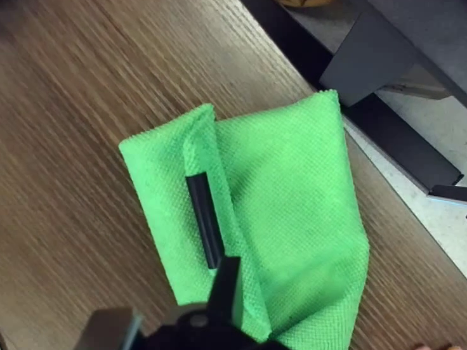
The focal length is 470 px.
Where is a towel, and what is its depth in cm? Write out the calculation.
Pixel: (270, 154)
Endpoints: (162, 264), (361, 223)
Span in the image = √((361 − 162)² + (264 − 223)²) = 203 px
Actual span ≈ 10.7 cm
Distance = focal length × actual span ÷ span in the image = 470 × 10.7 ÷ 203 = 24.8 cm
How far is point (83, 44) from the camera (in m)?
0.250
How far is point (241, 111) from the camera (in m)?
0.257
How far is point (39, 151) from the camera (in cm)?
25.5
